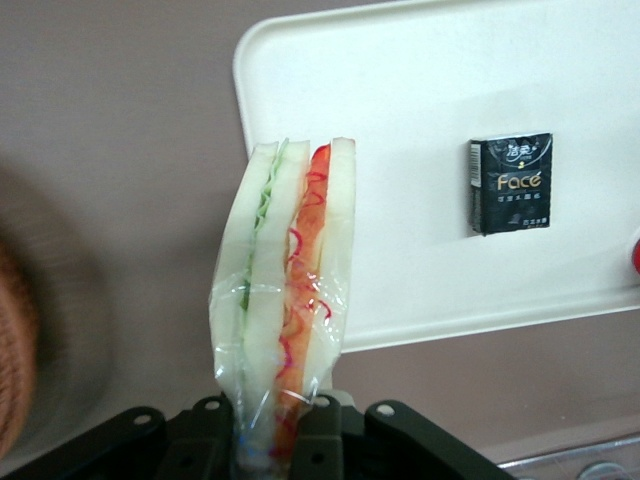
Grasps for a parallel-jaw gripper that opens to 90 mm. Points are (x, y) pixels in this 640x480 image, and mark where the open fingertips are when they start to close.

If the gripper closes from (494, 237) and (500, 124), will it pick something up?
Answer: Yes

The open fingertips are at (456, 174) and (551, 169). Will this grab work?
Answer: Yes

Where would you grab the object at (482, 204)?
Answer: [[498, 125], [500, 236]]

